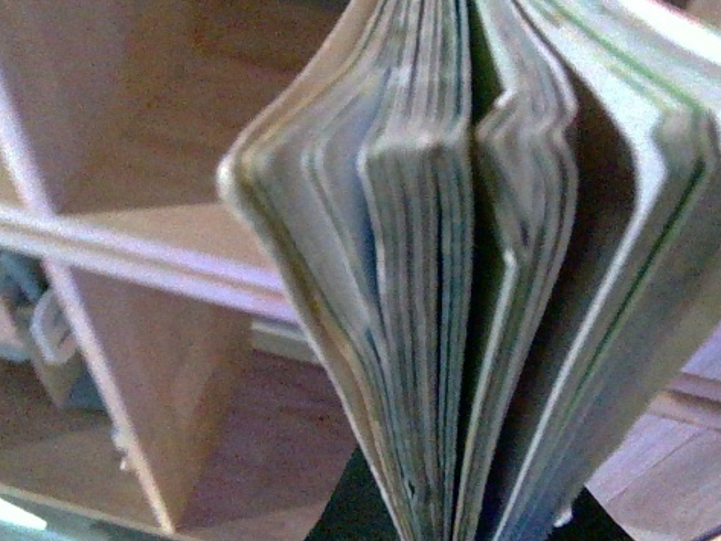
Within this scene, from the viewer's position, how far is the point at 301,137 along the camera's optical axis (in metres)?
0.059

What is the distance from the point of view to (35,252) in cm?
35.1

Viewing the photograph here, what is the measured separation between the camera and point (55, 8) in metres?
0.292

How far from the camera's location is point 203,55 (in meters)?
0.453

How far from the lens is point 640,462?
397 millimetres

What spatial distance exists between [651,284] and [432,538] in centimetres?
3.8

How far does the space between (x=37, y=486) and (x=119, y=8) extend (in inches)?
26.97

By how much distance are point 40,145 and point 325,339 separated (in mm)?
298

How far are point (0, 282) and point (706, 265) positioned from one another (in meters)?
0.613

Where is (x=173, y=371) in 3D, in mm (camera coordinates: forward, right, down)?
(602, -182, 98)

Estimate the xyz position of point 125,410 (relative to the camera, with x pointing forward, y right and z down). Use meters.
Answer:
(0.510, -0.193, 0.115)

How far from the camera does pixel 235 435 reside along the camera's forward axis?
0.886 m

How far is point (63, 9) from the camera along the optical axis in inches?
11.76

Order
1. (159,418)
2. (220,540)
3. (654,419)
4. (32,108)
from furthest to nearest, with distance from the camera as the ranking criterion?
(220,540), (159,418), (654,419), (32,108)

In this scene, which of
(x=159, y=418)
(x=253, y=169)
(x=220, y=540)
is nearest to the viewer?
(x=253, y=169)

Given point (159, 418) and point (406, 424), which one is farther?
point (159, 418)

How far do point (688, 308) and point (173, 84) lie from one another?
0.419m

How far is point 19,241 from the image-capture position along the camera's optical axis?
348 mm

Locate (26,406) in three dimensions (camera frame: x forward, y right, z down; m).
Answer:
(0.853, -0.457, 0.186)

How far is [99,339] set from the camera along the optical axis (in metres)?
0.424

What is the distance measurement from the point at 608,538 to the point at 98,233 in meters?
0.327

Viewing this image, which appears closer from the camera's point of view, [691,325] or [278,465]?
[691,325]

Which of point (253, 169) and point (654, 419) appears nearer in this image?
point (253, 169)
